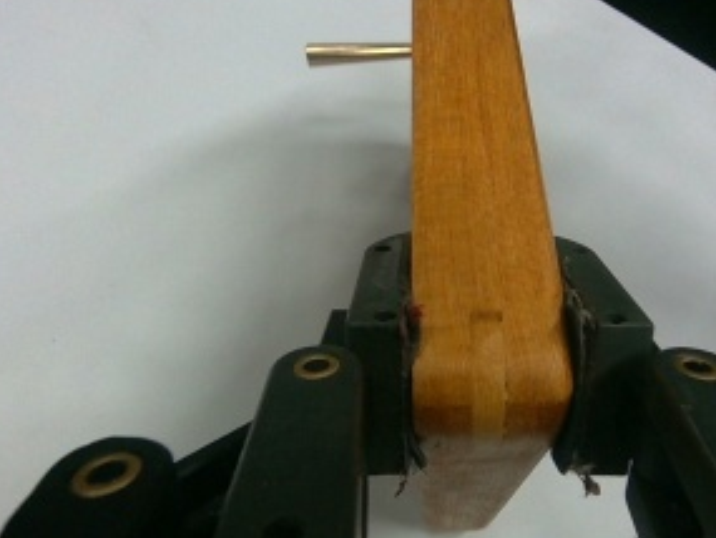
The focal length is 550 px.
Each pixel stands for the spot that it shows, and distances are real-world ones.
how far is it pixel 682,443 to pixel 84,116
Roughly 25.5 cm.
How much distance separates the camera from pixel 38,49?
Approximately 26.6 cm.
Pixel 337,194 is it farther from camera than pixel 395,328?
Yes
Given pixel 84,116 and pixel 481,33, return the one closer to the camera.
Pretty sure it's pixel 481,33.
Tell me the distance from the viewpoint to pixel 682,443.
Roughly 6.0 cm.
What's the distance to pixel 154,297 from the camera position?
I'd say 20.2 cm.
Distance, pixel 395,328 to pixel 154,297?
approx 14.5 cm
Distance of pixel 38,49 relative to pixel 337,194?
It's about 15.4 cm.
